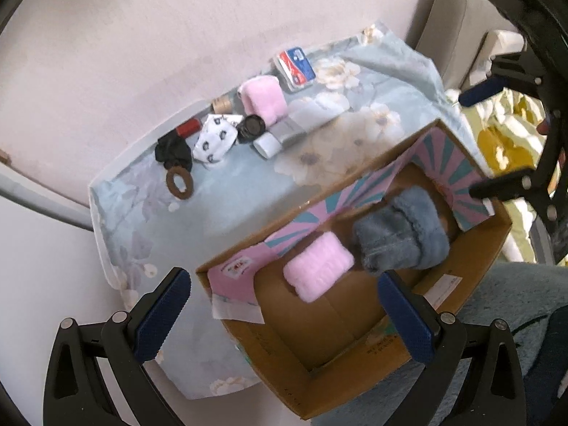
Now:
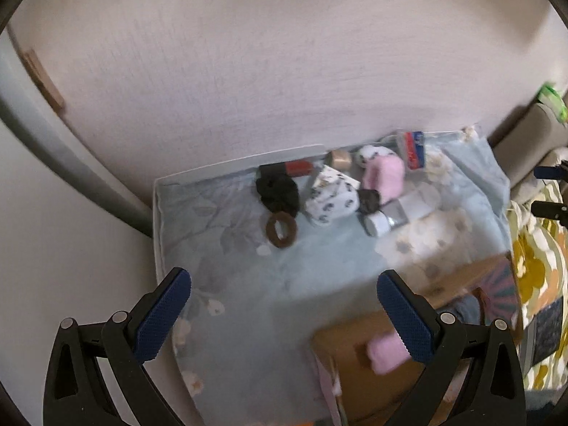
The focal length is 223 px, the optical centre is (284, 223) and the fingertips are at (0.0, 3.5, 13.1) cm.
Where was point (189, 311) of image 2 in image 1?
[134, 282]
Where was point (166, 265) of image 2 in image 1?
[109, 248]
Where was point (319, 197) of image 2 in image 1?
[198, 141]
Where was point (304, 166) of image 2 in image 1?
[192, 123]
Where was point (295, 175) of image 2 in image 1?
[187, 135]
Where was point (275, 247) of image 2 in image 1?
[182, 200]
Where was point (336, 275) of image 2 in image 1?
[239, 207]
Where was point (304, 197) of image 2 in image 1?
[192, 148]
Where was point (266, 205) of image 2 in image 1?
[166, 168]
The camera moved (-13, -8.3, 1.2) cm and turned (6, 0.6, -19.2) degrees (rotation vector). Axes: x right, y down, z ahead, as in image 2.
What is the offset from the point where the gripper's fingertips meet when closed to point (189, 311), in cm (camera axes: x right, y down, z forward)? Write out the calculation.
Match in image 1: (134, 282)
Lens distortion: too large to triangulate
Depth by eye ~ 25.7 cm
Right of the camera ~ -12.4 cm
Down from the camera ~ 11.6 cm
Offset = (right, down, depth) - fingertips = (-12.4, 11.6, 25.7) - (0.0, 3.5, 13.1) = (-12.4, 8.1, 12.6) cm
Is that point where the fingertips would close? no
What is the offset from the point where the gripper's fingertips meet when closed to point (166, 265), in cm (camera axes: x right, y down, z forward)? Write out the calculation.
Match in image 1: (109, 248)
Lens distortion: too large to triangulate
Depth by eye ~ 27.2 cm
Right of the camera ~ -16.1 cm
Down from the camera ~ 5.8 cm
Offset = (right, down, depth) - fingertips = (-16.1, 5.8, 27.2) - (0.0, 3.5, 13.1) = (-16.1, 2.3, 14.1) cm
Is that point where the fingertips would close? no
